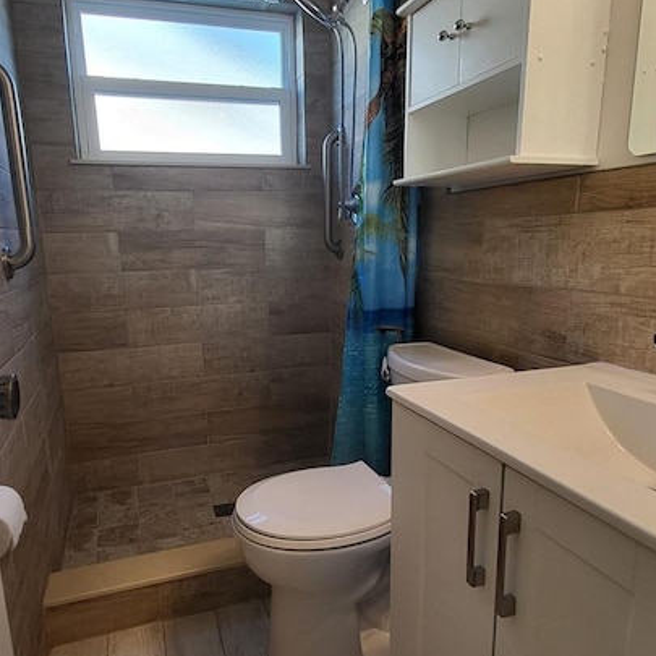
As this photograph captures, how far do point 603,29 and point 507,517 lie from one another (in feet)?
3.41

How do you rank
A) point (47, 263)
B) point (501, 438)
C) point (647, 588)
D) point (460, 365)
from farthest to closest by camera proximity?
1. point (47, 263)
2. point (460, 365)
3. point (501, 438)
4. point (647, 588)

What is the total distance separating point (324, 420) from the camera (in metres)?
2.69

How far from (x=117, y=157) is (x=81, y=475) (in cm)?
143

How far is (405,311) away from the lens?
1801 mm

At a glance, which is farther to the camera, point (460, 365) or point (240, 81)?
point (240, 81)

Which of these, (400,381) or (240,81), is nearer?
(400,381)

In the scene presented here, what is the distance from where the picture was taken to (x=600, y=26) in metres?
1.17

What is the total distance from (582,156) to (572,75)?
17 centimetres

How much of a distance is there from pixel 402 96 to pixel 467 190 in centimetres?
39

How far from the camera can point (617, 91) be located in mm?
1165

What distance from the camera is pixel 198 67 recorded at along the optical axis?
7.77ft

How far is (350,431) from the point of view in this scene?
186cm

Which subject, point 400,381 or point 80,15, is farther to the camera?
point 80,15

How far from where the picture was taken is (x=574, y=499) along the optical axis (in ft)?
2.08

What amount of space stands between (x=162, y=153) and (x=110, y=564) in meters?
1.69

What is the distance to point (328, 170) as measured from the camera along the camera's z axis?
7.49 feet

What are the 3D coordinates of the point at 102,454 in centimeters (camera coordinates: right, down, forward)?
(-105, 59, 235)

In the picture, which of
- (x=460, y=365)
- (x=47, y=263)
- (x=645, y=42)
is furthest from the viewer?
(x=47, y=263)

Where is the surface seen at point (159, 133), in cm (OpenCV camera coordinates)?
(-75, -85, 232)

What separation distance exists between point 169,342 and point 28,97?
1.13 metres

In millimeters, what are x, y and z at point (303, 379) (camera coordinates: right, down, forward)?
(-129, 271, 2642)

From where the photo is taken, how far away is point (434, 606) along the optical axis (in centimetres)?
94
